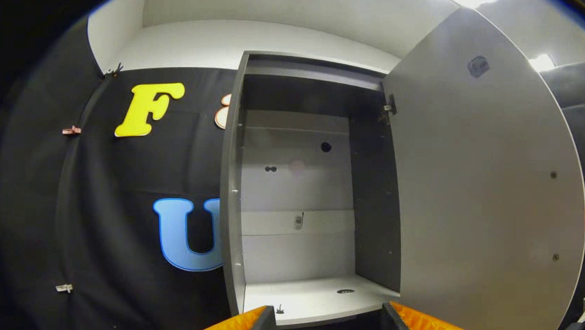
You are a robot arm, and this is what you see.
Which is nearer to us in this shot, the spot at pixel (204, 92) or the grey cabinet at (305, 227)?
The grey cabinet at (305, 227).
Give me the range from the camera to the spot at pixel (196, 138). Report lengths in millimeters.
Looks like 868 millimeters.
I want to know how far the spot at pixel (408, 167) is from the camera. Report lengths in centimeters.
It's 42.0 centimeters away.
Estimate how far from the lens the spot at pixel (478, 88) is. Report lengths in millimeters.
Its depth is about 244 millimeters.
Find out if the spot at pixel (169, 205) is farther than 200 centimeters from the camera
no
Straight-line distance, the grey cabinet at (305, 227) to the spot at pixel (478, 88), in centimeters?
60.0 centimeters
